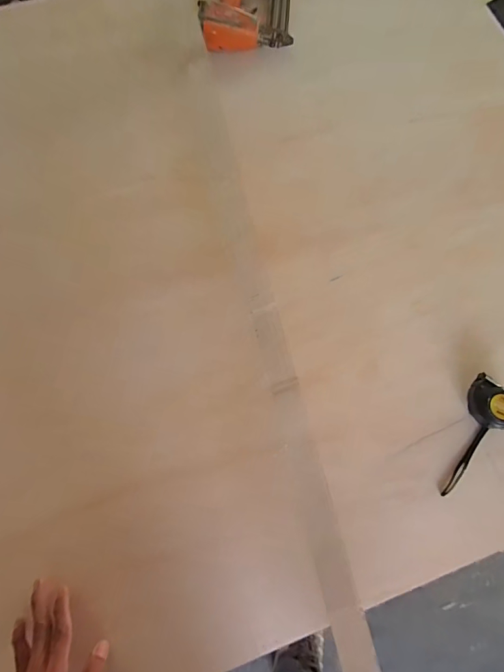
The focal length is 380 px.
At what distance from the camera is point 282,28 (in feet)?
2.259

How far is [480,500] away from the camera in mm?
500

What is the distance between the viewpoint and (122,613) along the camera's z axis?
1.694 feet

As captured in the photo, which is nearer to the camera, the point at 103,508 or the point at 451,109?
the point at 103,508

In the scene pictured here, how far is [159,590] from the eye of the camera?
0.525 metres

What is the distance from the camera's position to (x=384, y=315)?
57.0 centimetres

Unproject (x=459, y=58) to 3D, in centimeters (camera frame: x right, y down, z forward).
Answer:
(37.4, -49.8, 67.5)

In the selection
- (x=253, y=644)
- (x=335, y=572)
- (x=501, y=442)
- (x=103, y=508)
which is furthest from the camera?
(x=103, y=508)

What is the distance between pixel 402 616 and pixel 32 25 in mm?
1511

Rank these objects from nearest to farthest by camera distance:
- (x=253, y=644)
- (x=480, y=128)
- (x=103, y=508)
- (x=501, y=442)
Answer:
(x=253, y=644)
(x=501, y=442)
(x=103, y=508)
(x=480, y=128)

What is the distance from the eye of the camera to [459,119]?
2.105 ft

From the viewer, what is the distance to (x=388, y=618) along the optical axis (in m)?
0.915

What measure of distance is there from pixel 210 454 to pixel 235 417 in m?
0.070

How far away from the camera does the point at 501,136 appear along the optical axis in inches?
24.99

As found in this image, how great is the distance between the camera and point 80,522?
563 mm

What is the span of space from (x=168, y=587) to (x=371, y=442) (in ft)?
1.153

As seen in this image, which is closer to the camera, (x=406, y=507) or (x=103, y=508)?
(x=406, y=507)

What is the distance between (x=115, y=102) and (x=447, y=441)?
781mm

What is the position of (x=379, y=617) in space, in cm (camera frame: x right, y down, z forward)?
(31.9, 70.4, 91.5)

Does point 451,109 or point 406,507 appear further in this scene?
point 451,109

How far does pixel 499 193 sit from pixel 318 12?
1.562 ft

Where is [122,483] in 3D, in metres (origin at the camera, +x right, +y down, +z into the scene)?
(-0.202, 0.231, 0.587)

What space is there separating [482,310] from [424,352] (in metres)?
0.107
